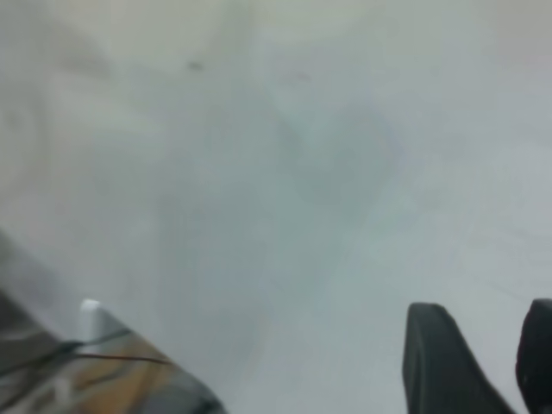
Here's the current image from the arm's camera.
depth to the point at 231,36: 12.3 in.
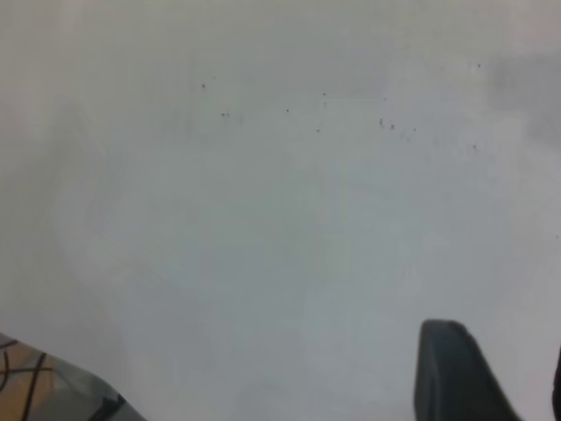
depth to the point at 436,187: 10.7 in.
